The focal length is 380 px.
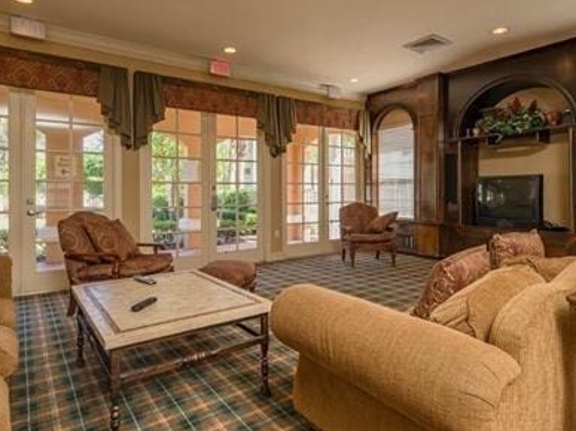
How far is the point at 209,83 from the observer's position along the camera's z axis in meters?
4.69

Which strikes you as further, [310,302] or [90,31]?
[90,31]

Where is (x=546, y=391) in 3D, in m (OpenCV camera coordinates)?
(0.74, 0.50, 1.14)

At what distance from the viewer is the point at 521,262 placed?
1551mm

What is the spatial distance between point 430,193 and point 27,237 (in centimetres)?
490

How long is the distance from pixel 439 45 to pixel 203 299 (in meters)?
3.86

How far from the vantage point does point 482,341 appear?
1119 millimetres

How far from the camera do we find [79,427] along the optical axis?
70.9 inches

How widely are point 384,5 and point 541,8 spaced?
1.47 meters

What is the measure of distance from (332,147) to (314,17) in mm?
2829

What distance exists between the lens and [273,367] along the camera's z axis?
7.67 feet

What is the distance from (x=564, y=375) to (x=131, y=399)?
189cm

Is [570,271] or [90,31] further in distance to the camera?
[90,31]

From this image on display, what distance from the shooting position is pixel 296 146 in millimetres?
5849

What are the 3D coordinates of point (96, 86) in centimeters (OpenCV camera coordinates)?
(-201, -136, 394)

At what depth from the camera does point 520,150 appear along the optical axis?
4799 mm

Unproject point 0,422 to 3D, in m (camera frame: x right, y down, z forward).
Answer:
(-0.81, 0.58, 1.13)

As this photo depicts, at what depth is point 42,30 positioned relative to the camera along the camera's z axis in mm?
3532

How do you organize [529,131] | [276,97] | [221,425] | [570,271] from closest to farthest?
[570,271], [221,425], [529,131], [276,97]

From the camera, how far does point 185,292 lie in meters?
2.35

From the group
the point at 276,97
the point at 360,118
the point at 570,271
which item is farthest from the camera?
the point at 360,118

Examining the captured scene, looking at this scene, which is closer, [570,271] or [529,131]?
[570,271]

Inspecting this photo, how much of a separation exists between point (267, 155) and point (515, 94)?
11.1 feet
